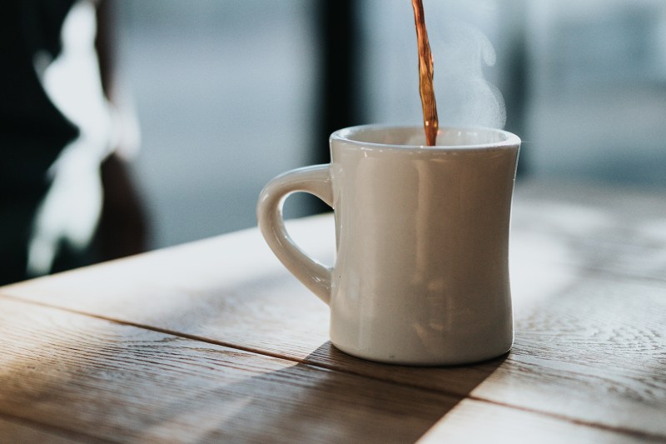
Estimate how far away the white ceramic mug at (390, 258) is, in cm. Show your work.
Edges: (258, 227), (510, 227)
Real size ≈ 10.4 cm
Apparent size = 510 - 258 = 252 px
Focal length ≈ 1540 px
Distance from the camera = focal length · real size / apparent size = 1540 · 10.4 / 252 = 63.6 cm
